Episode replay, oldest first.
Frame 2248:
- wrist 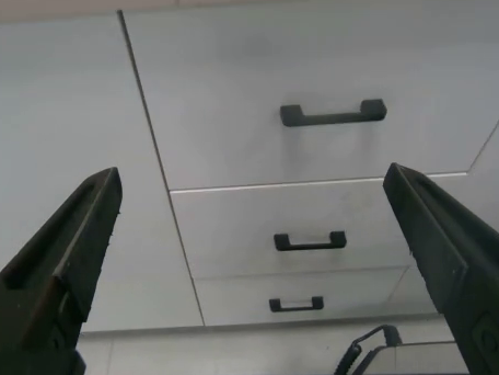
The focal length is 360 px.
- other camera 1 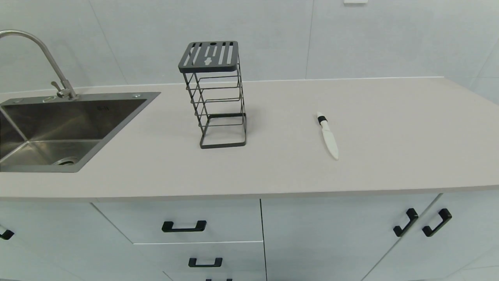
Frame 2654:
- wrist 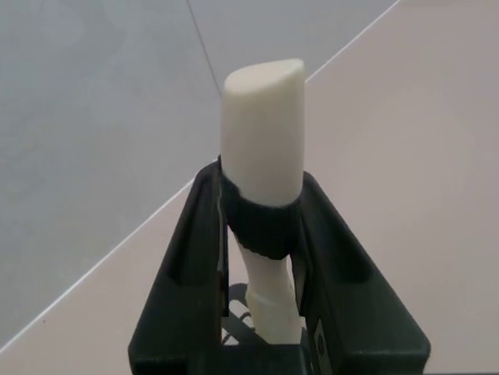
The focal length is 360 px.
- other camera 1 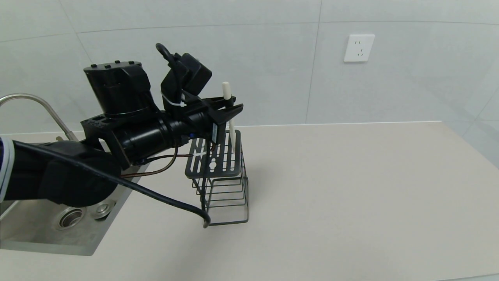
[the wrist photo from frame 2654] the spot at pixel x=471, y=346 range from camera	14.7 inches
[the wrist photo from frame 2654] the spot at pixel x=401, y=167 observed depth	21.8 inches
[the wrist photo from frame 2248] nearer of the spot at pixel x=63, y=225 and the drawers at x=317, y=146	The spot at pixel x=63, y=225
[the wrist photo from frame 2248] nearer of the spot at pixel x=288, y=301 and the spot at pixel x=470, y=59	The spot at pixel x=470, y=59
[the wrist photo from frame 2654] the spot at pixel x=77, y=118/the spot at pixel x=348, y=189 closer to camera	The spot at pixel x=77, y=118
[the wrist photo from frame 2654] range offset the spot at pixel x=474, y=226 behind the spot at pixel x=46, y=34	3.5 inches
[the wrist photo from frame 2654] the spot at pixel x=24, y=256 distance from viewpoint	18.2 inches
